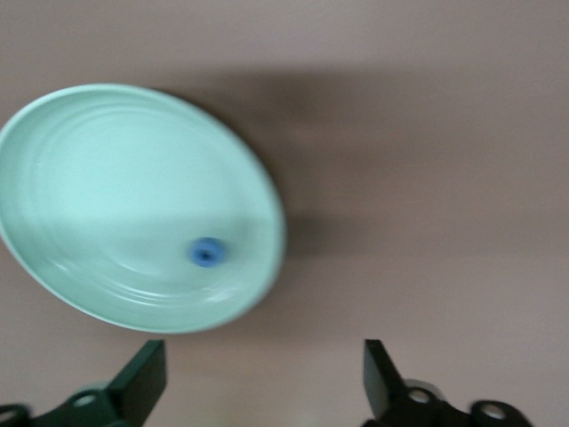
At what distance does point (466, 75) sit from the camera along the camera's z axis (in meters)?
0.211

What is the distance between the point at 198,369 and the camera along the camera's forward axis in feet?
1.162

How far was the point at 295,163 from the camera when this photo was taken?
0.789 feet

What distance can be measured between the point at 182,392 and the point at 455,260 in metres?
0.311

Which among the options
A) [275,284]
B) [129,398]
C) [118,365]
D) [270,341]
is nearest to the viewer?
[129,398]

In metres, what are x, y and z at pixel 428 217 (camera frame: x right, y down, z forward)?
(0.108, 0.000, 0.261)

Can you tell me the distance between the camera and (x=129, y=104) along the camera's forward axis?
0.211 m

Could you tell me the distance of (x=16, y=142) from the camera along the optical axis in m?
0.213

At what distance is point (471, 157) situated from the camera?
23.7cm

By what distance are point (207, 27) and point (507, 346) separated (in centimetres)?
37.5

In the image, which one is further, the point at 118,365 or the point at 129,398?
the point at 118,365

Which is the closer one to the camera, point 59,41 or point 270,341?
point 59,41

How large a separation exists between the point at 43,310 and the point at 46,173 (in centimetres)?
15.2

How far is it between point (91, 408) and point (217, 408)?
1.084 feet

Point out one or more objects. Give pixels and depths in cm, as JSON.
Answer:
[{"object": "green plate", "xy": [107, 178], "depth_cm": 24.4}]

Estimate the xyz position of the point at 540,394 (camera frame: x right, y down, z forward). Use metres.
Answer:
(0.271, 0.190, 0.367)

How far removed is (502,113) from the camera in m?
0.221

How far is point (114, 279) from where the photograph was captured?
0.935ft
